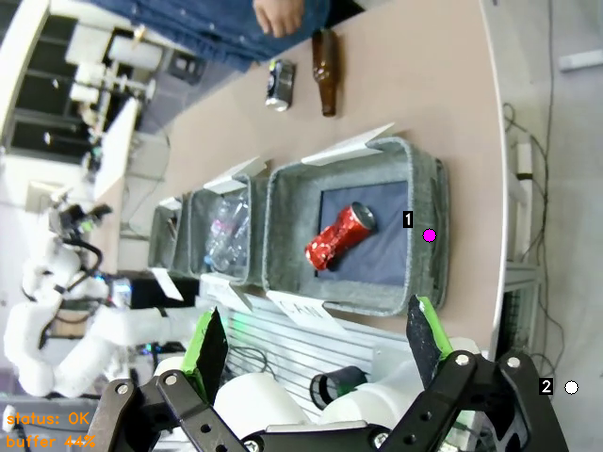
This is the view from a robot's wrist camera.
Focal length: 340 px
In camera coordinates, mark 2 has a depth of 86.4 cm.
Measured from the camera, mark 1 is 40.8 cm away.
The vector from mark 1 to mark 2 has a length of 108.3 cm.
